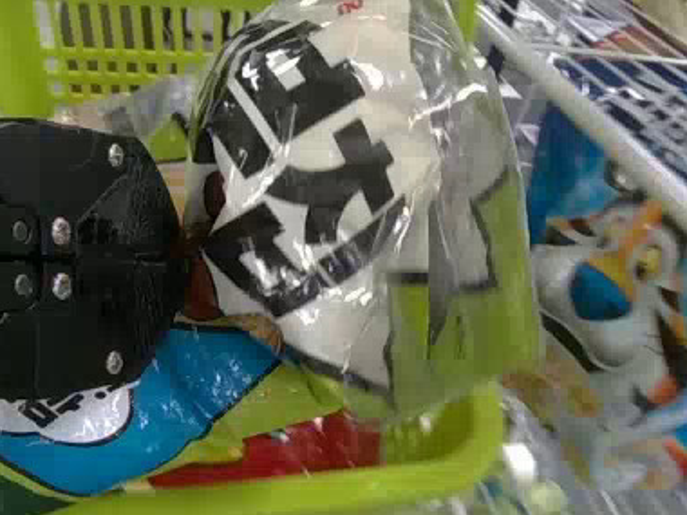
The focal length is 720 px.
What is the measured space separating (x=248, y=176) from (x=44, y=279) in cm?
5.8

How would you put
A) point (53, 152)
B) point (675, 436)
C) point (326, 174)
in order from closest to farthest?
point (53, 152), point (326, 174), point (675, 436)

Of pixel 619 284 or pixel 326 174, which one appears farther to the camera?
pixel 619 284

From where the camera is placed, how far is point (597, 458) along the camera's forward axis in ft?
1.542

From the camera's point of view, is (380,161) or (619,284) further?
(619,284)

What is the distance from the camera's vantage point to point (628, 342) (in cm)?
44.6

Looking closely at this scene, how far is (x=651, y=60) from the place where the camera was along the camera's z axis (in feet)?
1.557

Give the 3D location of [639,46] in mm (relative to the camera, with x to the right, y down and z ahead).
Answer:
(215, -155, 498)

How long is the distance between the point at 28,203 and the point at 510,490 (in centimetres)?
67.6

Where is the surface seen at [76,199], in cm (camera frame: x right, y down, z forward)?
(-5.3, -1.2, 15.0)

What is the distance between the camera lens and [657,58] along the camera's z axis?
0.471m

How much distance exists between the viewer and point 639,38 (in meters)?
0.504

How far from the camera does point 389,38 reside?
0.580ft

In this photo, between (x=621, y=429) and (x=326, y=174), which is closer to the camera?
(x=326, y=174)

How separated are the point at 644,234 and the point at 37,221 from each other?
0.400 metres

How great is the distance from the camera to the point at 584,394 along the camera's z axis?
47.1 cm

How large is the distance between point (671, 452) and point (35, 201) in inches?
17.59

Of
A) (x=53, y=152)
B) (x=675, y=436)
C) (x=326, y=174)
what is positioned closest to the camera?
(x=53, y=152)

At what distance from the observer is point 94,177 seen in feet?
0.510

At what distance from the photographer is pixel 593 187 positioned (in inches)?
19.36

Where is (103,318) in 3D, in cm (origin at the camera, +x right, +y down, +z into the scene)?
(-5.1, 1.3, 15.9)

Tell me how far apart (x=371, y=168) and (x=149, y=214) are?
0.054 meters
